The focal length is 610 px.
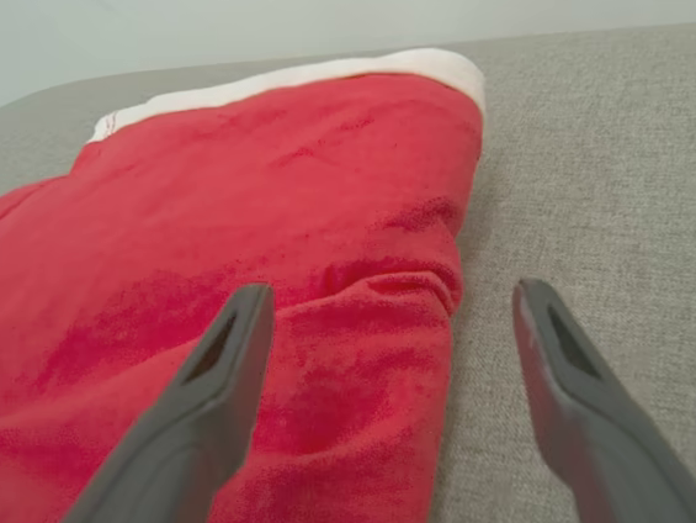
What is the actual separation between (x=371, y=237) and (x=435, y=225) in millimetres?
21

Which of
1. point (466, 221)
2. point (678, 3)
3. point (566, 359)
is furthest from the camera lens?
point (678, 3)

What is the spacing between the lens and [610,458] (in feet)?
0.23

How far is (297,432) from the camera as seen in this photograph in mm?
133

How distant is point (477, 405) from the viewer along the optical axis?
5.95 inches

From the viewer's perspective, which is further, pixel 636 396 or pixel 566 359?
pixel 636 396

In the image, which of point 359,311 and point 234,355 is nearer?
point 234,355

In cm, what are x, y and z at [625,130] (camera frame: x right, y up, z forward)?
(10.6, 5.0, 22.1)

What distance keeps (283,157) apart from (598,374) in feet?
0.40

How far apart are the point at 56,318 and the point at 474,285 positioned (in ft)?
0.38

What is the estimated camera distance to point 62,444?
5.59 inches

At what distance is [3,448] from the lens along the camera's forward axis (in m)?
0.15

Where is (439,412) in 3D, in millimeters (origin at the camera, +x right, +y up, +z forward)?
(22, -36, 141)

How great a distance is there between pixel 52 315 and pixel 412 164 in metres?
0.10

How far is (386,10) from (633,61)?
317mm

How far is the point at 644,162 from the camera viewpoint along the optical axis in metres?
0.20

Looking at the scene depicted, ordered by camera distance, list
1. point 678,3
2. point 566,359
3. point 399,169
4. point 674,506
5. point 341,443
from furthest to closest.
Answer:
point 678,3 > point 399,169 > point 341,443 > point 566,359 > point 674,506

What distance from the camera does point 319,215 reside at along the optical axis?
162 mm

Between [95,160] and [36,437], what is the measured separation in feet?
0.36

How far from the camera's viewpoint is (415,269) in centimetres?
15.5

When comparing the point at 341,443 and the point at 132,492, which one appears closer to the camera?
the point at 132,492

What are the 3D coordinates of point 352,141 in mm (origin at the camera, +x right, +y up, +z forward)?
(2, 35, 181)

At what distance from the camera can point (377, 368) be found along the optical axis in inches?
5.56
